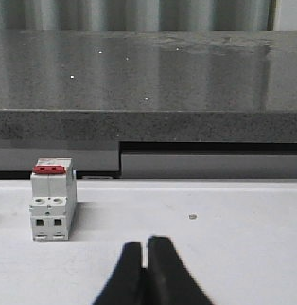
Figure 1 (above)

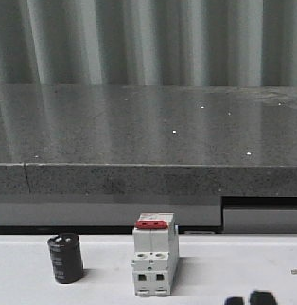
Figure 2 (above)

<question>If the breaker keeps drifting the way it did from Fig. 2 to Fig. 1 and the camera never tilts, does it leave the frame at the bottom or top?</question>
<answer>top</answer>
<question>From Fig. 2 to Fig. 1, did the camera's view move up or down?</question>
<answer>down</answer>
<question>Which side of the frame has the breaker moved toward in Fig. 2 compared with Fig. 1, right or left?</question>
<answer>right</answer>
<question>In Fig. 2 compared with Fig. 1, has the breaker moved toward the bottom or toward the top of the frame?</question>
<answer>toward the bottom</answer>
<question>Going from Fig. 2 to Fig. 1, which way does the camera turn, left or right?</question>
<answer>right</answer>
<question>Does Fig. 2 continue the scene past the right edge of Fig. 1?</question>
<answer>no</answer>
